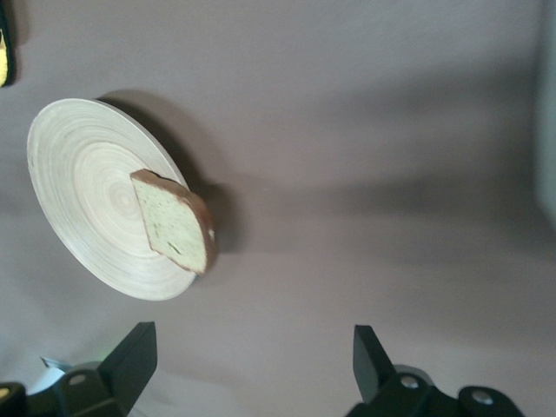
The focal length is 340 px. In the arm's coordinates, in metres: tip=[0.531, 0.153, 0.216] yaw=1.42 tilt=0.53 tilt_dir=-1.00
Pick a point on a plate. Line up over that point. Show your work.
Plate: pixel (85, 145)
Spot straight below the gripper: (354, 178)
Gap right in the picture: about -0.362 m
Gap up in the picture: about 0.006 m
Picture right, in the arm's axes = (cos(yaw), sin(yaw)) = (cos(1.42), sin(1.42)) = (0.150, 0.989)
Picture up, in the arm's axes = (-sin(yaw), cos(yaw)) = (-0.989, 0.150)
Move = gap right * picture right + gap up * picture up = -0.362 * (0.150, 0.989) + 0.006 * (-0.989, 0.150) = (-0.060, -0.357) m
New position = tip + move = (0.531, 0.153) + (-0.060, -0.357) = (0.471, -0.204) m
Length of the move = sqrt((-0.060)^2 + (-0.357)^2) = 0.362 m
Lined up before moving (within 0.02 m)? 0.362 >= 0.02, so no
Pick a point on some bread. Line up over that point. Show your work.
Bread: pixel (176, 216)
Spot straight below the gripper: (354, 178)
Gap right in the picture: about -0.186 m
Gap up in the picture: about -0.049 m
Picture right, in the arm's axes = (cos(yaw), sin(yaw)) = (cos(1.42), sin(1.42)) = (0.150, 0.989)
Picture up, in the arm's axes = (-sin(yaw), cos(yaw)) = (-0.989, 0.150)
Move = gap right * picture right + gap up * picture up = -0.186 * (0.150, 0.989) + (-0.049) * (-0.989, 0.150) = (0.021, -0.191) m
New position = tip + move = (0.531, 0.153) + (0.021, -0.191) = (0.552, -0.038) m
Length of the move = sqrt(0.021^2 + (-0.191)^2) = 0.192 m
Lined up before moving (within 0.02 m)? 0.192 >= 0.02, so no
